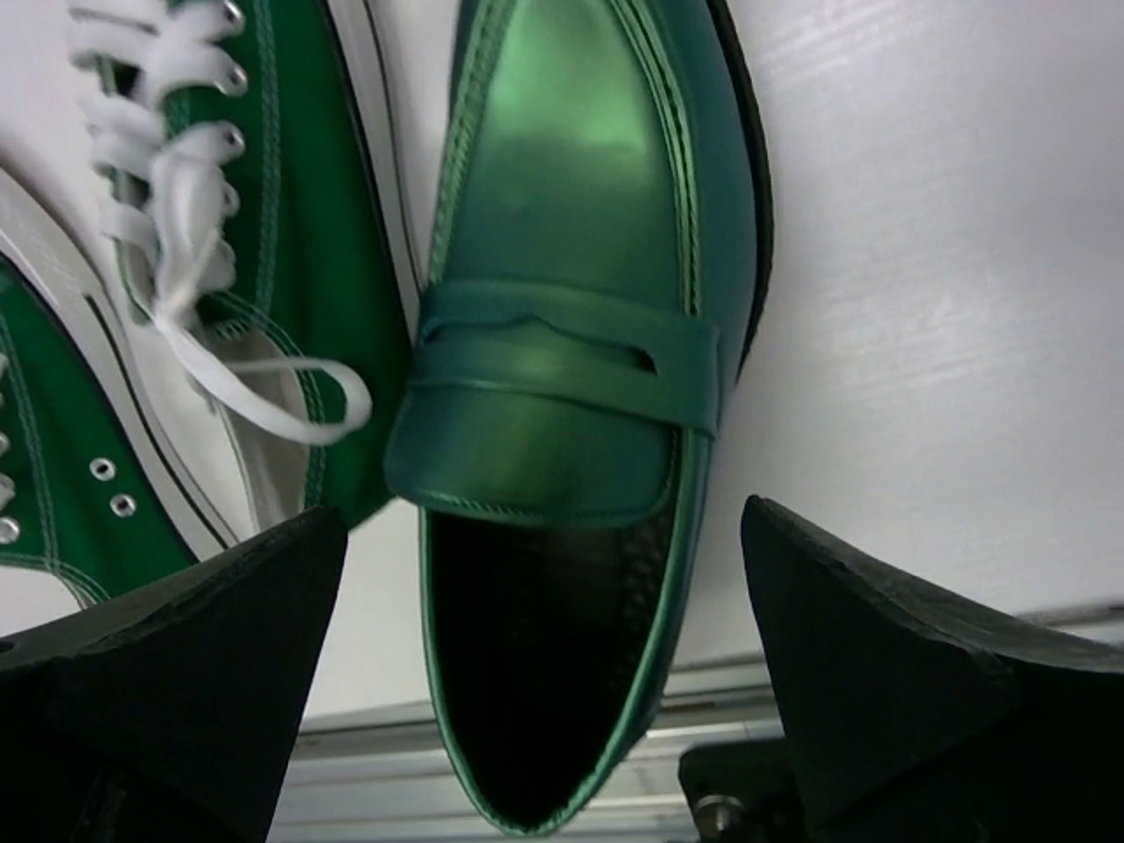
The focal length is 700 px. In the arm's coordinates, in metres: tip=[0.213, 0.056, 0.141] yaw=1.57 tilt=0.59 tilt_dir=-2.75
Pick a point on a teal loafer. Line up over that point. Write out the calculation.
Teal loafer: at (594, 297)
Spot straight below the gripper: (583, 452)
Gap right in the image ≈ 0.001 m
Gap up in the image ≈ 0.039 m
Image right, in the arm's axes = (cos(yaw), sin(yaw)) = (cos(1.57), sin(1.57)) = (0.001, 1.000)
Image up, in the arm's axes = (-sin(yaw), cos(yaw)) = (-1.000, 0.001)
Move = gap right × image right + gap up × image up = 0.001 × (0.001, 1.000) + 0.039 × (-1.000, 0.001) = (-0.039, 0.001) m
Goal = tip + move = (0.213, 0.056) + (-0.039, 0.001) = (0.174, 0.057) m
Distance to move = √((-0.039)² + 0.001²) = 0.039 m
Lined up before moving (within 0.02 m)? 0.039 ≥ 0.02, so no
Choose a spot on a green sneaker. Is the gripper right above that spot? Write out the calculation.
Green sneaker: at (239, 122)
Spot straight below the gripper: (583, 452)
Gap right in the image ≈ -0.112 m
Gap up in the image ≈ 0.087 m
Image right, in the arm's axes = (cos(yaw), sin(yaw)) = (cos(1.57), sin(1.57)) = (0.001, 1.000)
Image up, in the arm's axes = (-sin(yaw), cos(yaw)) = (-1.000, 0.001)
Move = gap right × image right + gap up × image up = -0.112 × (0.001, 1.000) + 0.087 × (-1.000, 0.001) = (-0.087, -0.112) m
Goal = tip + move = (0.213, 0.056) + (-0.087, -0.112) = (0.126, -0.056) m
Distance to move = √((-0.087)² + (-0.112)²) = 0.142 m
Lined up (within 0.02 m)? 0.142 ≥ 0.02, so no
